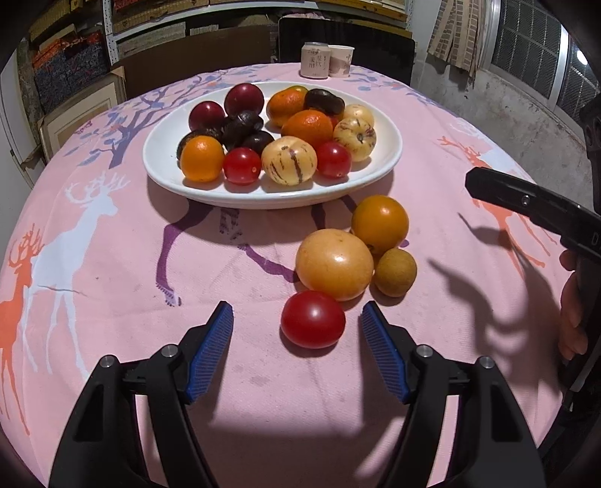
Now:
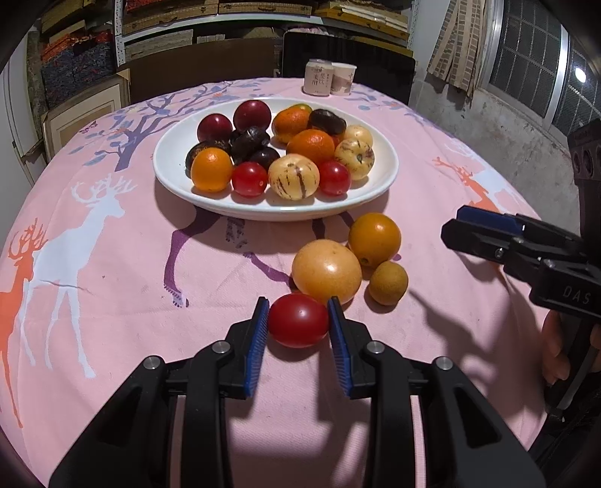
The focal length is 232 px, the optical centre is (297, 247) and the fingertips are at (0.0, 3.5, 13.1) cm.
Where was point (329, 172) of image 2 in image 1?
[328, 153]
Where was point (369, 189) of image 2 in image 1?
[372, 170]
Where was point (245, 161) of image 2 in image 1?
[237, 147]
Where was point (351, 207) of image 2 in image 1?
[353, 189]
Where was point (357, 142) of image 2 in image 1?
[356, 121]
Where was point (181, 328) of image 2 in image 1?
[174, 328]
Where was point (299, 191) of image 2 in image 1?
[295, 175]
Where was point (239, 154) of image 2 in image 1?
[231, 141]
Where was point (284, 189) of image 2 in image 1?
[278, 174]
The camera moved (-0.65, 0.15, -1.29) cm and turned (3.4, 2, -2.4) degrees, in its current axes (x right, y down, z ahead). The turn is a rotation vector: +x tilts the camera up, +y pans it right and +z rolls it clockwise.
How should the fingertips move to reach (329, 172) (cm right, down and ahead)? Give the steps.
Match in image 1: (328, 153)
Lens distortion: small
With the camera's turn undone = (328, 153) rotated by (-3.4, -2, 2.4) degrees = (323, 170)
Shift in x = 323 - 329 = -6 px, too small to triangulate
Estimated depth ≈ 18.0 cm
Right of the camera ≈ 2.7 cm
Down from the camera ≈ -6.1 cm
Offset = (right, down, depth) - fingertips = (2.7, -6.1, 18.0) - (0.0, 3.5, 13.1) = (2.7, -9.6, 4.9) cm
Is that point where the fingertips would close? no
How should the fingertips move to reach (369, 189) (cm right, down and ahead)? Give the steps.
Match in image 1: (372, 170)
Lens distortion: small
With the camera's turn undone = (372, 170) rotated by (-3.4, -2, 2.4) degrees = (365, 189)
Shift in x = 365 - 369 = -4 px, too small to triangulate
Estimated depth ≈ 19.3 cm
Right of the camera ≈ 6.4 cm
Down from the camera ≈ -5.1 cm
Offset = (right, down, depth) - fingertips = (6.4, -5.1, 19.3) - (0.0, 3.5, 13.1) = (6.4, -8.6, 6.2) cm
Is that point where the fingertips would close? no
